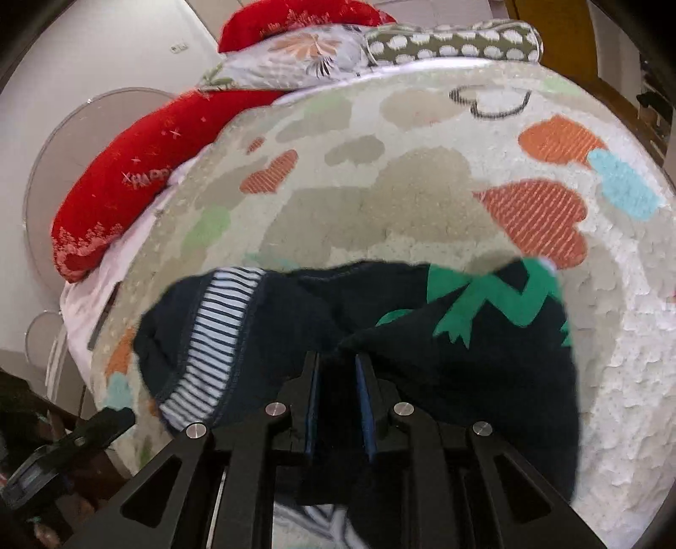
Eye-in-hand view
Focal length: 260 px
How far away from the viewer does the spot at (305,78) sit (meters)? 0.455 meters.
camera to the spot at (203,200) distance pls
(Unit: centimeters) 36.4 centimeters.
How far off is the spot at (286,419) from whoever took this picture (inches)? 2.8 inches.
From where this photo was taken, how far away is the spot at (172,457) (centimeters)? 5.0 centimeters.
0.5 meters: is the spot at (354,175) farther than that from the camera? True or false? False.
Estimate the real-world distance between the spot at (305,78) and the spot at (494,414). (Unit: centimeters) 67.6 centimeters.
